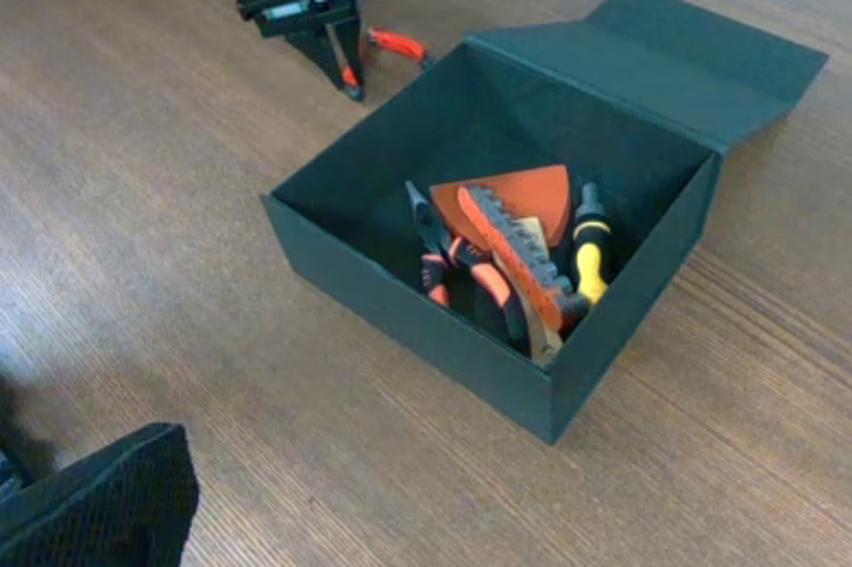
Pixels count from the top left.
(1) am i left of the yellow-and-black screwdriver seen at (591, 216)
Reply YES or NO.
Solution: YES
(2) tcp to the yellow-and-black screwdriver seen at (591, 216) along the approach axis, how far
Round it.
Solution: 35 centimeters
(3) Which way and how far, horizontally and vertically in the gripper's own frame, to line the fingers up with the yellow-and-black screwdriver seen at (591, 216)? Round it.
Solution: 4 centimeters right and 13 centimeters down
